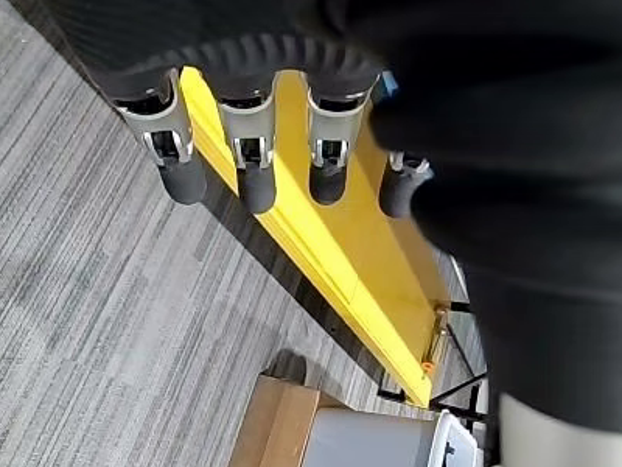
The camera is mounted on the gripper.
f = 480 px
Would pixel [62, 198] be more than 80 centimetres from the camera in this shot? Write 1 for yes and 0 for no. 0
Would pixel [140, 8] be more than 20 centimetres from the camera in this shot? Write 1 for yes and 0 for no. 0
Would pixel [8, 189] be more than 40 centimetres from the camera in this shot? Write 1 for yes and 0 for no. 1
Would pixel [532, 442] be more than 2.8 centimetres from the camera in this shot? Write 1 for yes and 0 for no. 1
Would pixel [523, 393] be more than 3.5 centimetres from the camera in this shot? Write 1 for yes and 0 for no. 1
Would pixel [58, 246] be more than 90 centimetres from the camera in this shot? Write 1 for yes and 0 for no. 0
